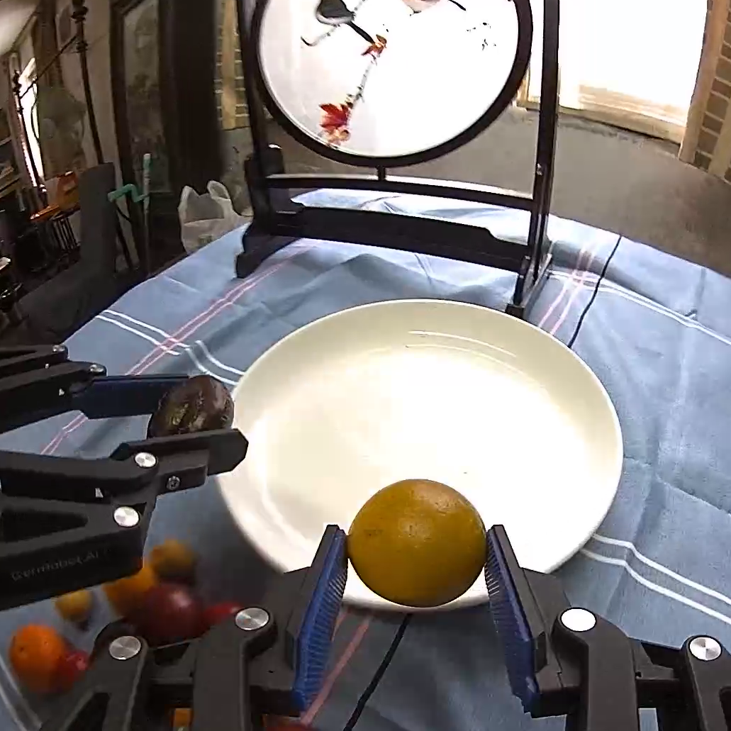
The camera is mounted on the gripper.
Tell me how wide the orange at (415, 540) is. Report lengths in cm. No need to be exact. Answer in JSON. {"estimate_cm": 4}
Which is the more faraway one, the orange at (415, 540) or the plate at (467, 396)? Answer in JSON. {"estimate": "plate"}
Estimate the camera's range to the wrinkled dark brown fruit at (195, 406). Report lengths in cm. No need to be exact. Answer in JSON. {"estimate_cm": 16}
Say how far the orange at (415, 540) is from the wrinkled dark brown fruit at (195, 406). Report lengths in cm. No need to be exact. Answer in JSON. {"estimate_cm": 10}
